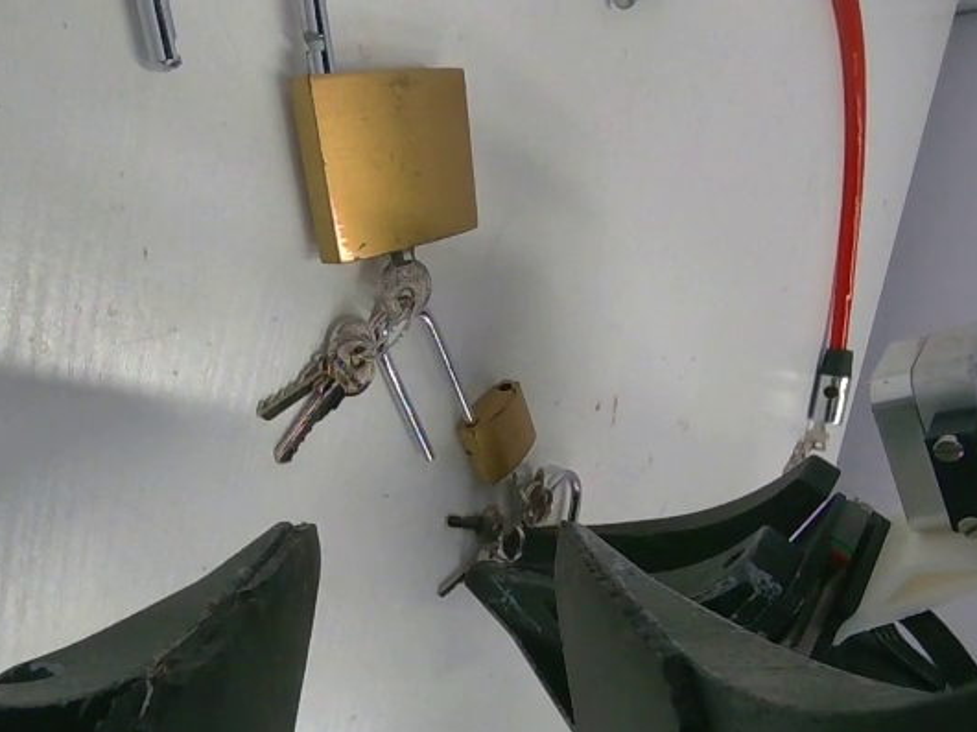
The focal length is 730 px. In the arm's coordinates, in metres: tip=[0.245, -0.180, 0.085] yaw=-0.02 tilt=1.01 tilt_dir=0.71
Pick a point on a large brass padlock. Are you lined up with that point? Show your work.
Large brass padlock: pixel (384, 163)
Where the gripper would land, going straight down: (238, 471)
Offset right in the image ≈ 0.037 m
Offset up in the image ≈ 0.079 m
Image right, in the arm's axes = (cos(yaw), sin(yaw)) = (cos(-0.02), sin(-0.02)) = (1.000, -0.020)
Image up, in the arm's axes = (-sin(yaw), cos(yaw)) = (0.020, 1.000)
Move = offset right × image right + offset up × image up = 0.037 × (1.000, -0.020) + 0.079 × (0.020, 1.000) = (0.039, 0.078) m
New position = tip + move = (0.245, -0.180) + (0.039, 0.078) = (0.284, -0.102) m
Length of the move = √(0.039² + 0.078²) = 0.087 m
Lined up (within 0.02 m)? 0.087 ≥ 0.02, so no
